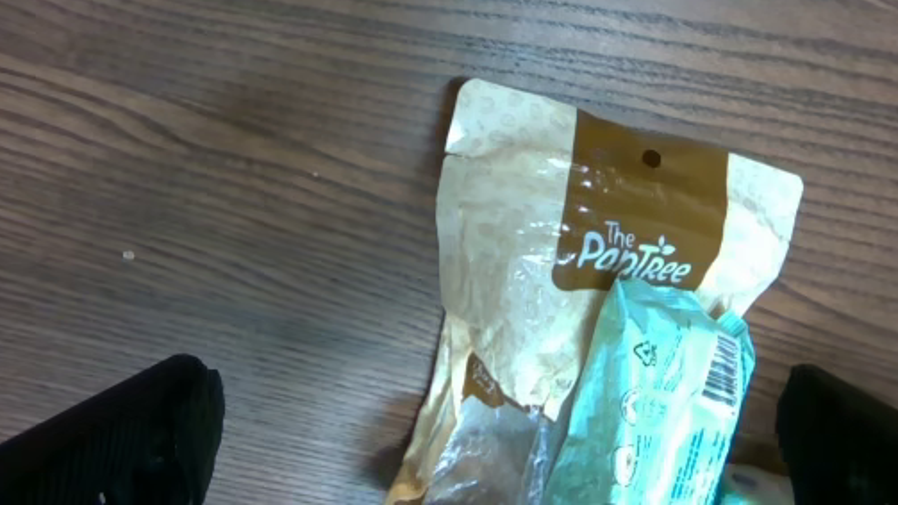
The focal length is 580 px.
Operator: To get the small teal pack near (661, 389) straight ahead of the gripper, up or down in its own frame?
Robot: down
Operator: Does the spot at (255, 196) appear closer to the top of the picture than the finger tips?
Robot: yes
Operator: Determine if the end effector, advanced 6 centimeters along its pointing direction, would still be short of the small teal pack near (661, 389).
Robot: yes
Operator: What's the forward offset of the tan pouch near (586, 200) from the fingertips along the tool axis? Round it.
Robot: 11 centimeters
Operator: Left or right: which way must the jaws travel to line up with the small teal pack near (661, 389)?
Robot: right
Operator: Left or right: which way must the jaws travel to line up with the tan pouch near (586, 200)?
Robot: right
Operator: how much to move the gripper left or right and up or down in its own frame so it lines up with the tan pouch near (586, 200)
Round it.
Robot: 3 centimeters right, 2 centimeters down
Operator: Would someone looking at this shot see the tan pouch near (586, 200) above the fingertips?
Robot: yes
